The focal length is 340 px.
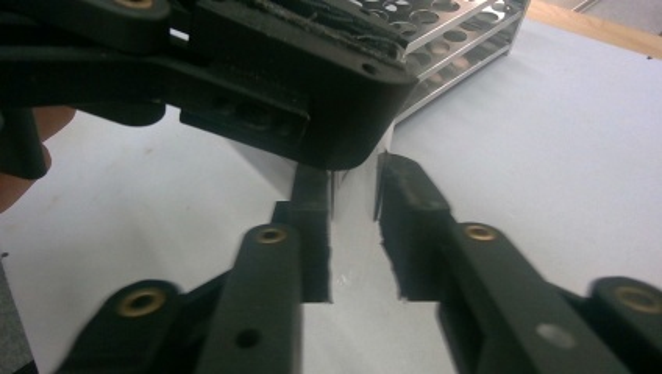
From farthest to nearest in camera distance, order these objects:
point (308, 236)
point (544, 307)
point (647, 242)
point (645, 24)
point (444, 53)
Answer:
1. point (645, 24)
2. point (444, 53)
3. point (647, 242)
4. point (308, 236)
5. point (544, 307)

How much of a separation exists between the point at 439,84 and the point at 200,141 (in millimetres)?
193

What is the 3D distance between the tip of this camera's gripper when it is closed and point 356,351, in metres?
0.090

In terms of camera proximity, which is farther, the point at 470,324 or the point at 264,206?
the point at 264,206

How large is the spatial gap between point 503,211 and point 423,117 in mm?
97

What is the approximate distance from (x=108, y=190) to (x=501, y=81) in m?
0.325

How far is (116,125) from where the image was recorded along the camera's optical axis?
0.276 meters

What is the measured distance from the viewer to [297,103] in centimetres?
6.3

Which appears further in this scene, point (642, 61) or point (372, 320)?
point (642, 61)

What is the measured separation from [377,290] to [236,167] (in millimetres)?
131

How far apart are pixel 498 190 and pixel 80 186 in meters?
0.287

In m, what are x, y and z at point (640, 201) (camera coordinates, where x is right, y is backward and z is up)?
(0.197, -0.214, -0.010)

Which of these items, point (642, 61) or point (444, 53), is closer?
point (444, 53)

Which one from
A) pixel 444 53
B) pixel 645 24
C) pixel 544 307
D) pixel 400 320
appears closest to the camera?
pixel 544 307

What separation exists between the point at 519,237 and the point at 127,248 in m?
0.235

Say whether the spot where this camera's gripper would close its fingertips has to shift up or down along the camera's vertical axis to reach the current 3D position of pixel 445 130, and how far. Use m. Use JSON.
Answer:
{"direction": "up", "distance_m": 0.050}

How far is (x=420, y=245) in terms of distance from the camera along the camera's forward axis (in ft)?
0.259

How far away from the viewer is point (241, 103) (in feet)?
0.205

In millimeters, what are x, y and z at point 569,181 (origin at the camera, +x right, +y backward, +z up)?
(160, -226, 3)

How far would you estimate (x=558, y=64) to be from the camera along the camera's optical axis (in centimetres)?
31.0

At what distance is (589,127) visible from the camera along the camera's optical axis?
0.845 feet

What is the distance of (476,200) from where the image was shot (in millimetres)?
218

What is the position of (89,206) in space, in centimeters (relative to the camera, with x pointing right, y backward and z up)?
(-16.1, -22.5, -1.3)

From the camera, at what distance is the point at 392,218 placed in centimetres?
8.8

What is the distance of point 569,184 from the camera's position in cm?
22.4

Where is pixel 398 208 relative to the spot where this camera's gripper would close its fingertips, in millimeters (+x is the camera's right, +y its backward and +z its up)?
(8, 28, 1)

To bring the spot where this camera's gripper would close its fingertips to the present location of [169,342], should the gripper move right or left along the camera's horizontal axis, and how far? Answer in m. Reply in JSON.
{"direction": "left", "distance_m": 0.034}
